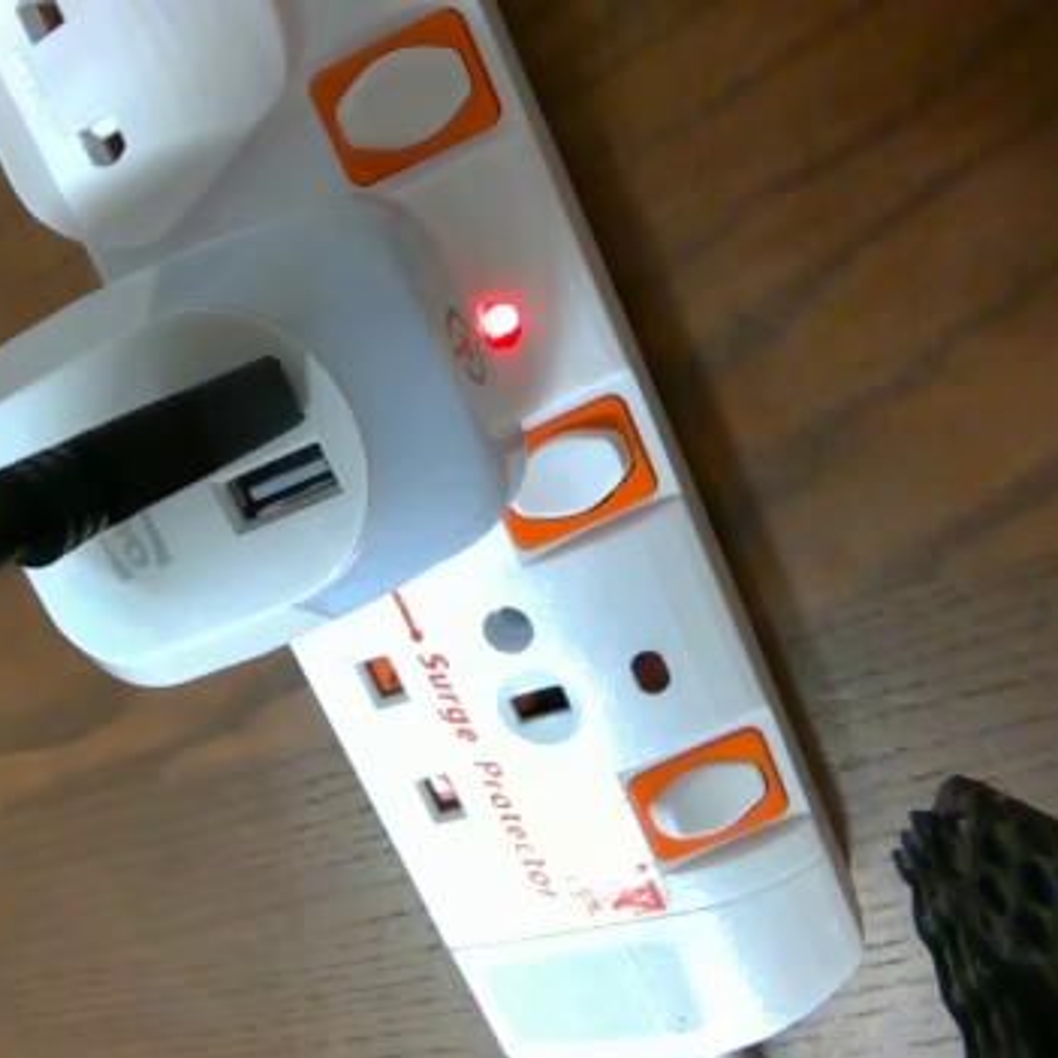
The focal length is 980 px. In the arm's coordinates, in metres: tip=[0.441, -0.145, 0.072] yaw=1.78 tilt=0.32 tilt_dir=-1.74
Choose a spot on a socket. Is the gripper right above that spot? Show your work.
Socket: pixel (583, 694)
Going straight down, the gripper lands at: (506, 658)
Error right in the image ~ 0.012 m
Error up in the image ~ -0.005 m
Image right, in the arm's axes = (cos(yaw), sin(yaw)) = (cos(1.78), sin(1.78)) = (-0.208, 0.978)
Image up, in the arm's axes = (-sin(yaw), cos(yaw)) = (-0.978, -0.208)
Move = error right * image right + error up * image up = 0.012 * (-0.208, 0.978) + (-0.005) * (-0.978, -0.208) = (0.002, 0.013) m
Target = tip + move = (0.441, -0.145) + (0.002, 0.013) = (0.443, -0.132) m
Distance to move = sqrt(0.002**2 + 0.013**2) = 0.013 m
Lined up (within 0.02 m)? 0.013 < 0.02, so yes
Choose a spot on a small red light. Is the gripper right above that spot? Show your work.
Small red light: pixel (498, 314)
Going straight down, the gripper lands at: (506, 658)
Error right in the image ~ -0.003 m
Error up in the image ~ 0.051 m
Image right, in the arm's axes = (cos(yaw), sin(yaw)) = (cos(1.78), sin(1.78)) = (-0.208, 0.978)
Image up, in the arm's axes = (-sin(yaw), cos(yaw)) = (-0.978, -0.208)
Move = error right * image right + error up * image up = -0.003 * (-0.208, 0.978) + 0.051 * (-0.978, -0.208) = (-0.049, -0.014) m
Target = tip + move = (0.441, -0.145) + (-0.049, -0.014) = (0.392, -0.159) m
Distance to move = sqrt((-0.049)**2 + (-0.014)**2) = 0.051 m
Lined up (within 0.02 m)? 0.051 >= 0.02, so no
